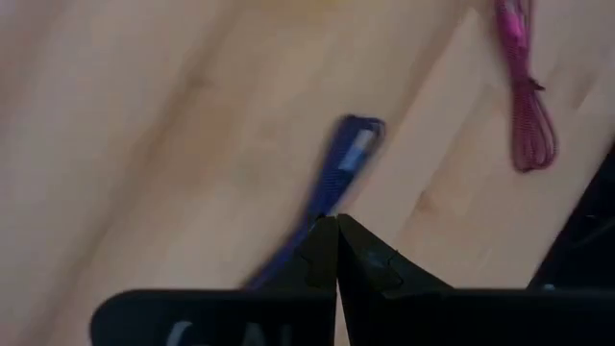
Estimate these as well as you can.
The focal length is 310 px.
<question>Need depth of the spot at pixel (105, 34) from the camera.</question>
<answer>17.8 cm.</answer>
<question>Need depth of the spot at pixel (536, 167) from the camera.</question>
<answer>27.7 cm.</answer>
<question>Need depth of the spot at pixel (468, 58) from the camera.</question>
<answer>24.3 cm.</answer>
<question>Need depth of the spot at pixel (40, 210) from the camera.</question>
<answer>18.5 cm.</answer>
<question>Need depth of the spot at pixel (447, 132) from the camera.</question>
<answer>24.9 cm.</answer>
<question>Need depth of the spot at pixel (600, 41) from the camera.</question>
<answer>27.5 cm.</answer>
